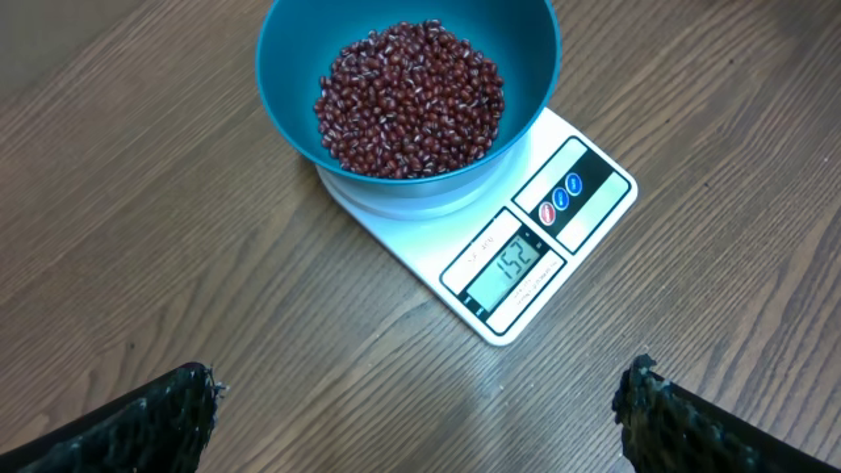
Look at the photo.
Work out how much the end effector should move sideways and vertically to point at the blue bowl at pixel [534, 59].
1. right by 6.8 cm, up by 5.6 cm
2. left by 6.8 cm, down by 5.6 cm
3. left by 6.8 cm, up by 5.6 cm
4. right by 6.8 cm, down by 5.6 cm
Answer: 1. right by 6.8 cm, up by 5.6 cm
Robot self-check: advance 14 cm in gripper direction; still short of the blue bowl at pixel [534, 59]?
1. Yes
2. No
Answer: 1. Yes
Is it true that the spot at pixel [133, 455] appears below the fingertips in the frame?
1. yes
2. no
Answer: 1. yes
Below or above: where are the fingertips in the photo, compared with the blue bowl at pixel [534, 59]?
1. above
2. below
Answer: 2. below
